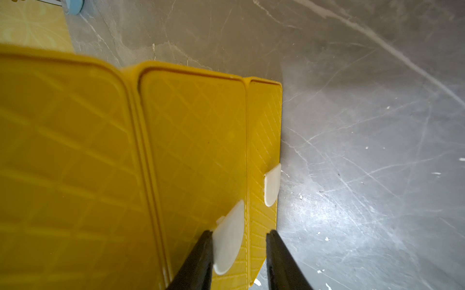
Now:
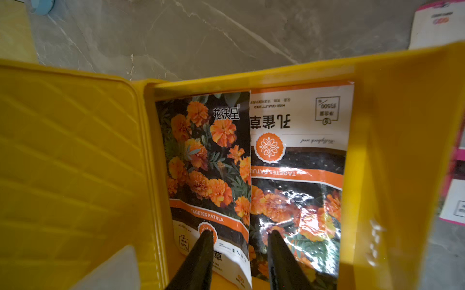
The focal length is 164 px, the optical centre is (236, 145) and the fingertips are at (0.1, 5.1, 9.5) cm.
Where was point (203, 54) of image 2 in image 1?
[229, 32]
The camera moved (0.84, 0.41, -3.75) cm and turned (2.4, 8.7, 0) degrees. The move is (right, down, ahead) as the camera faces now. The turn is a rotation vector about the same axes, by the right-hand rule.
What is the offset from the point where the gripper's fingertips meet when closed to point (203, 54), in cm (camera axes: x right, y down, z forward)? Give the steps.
Same point in image 1: (229, 32)
Lens distortion: small
Without the rotation = (229, 32) rotated by (-2.4, -8.7, 0) degrees = (204, 40)
Parallax in y = 40 - 54 = -14 px
Pixels from centre = 40 - 145 = -105 px
Depth = (focal length * move down - pixels from centre * move ahead) / parallax = (164 * 0.41 - (-105) * (-3.75)) / (-14) = (67.24 - 393.75) / (-14) = -326.51 / (-14) = 23.3 cm
Right of the camera ≈ -4.6 cm
Down from the camera ≈ -12.2 cm
Offset = (right, down, depth) - fingertips = (-4.6, -12.2, 23.3) - (0.1, 5.1, 9.5) = (-4.7, -17.3, 13.8) cm
Between the fingers? no
